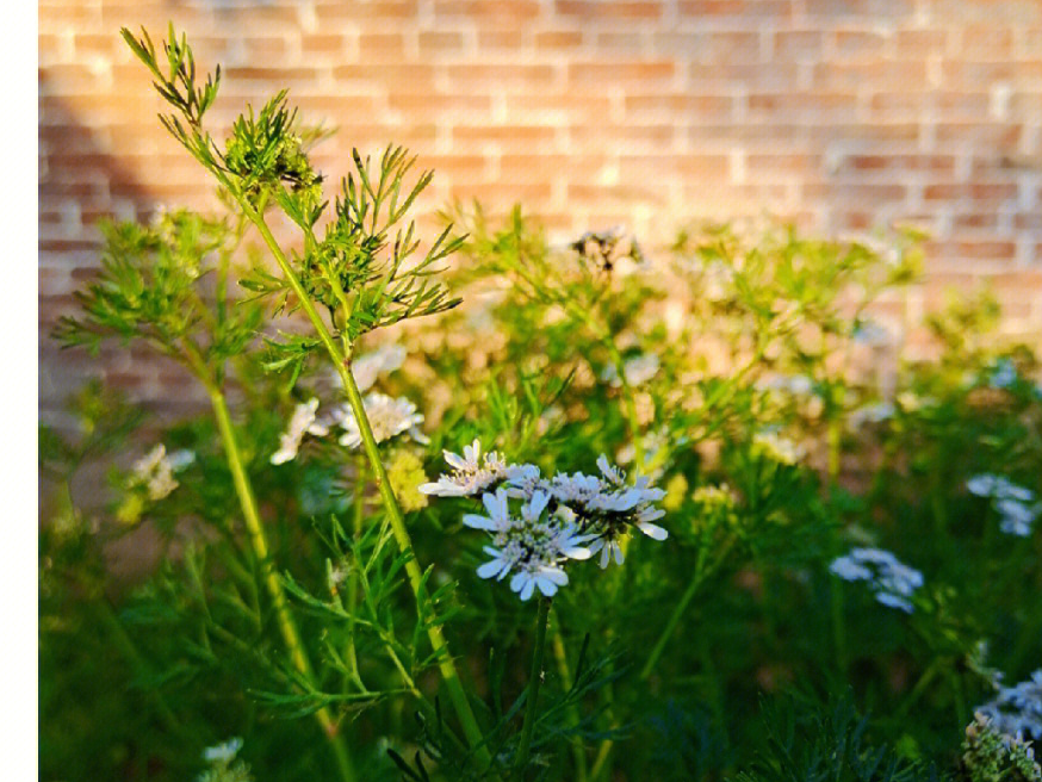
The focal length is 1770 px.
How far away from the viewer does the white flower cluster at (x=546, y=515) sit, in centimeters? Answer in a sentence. That's 27.5cm.
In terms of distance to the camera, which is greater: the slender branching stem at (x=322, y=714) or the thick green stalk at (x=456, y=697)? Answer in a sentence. The farther one is the slender branching stem.
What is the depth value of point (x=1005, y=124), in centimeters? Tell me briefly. Around 49.5cm.
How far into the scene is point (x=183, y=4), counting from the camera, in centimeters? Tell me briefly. Depth: 47.4cm.
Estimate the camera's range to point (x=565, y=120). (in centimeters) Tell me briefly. 50.2cm or so.
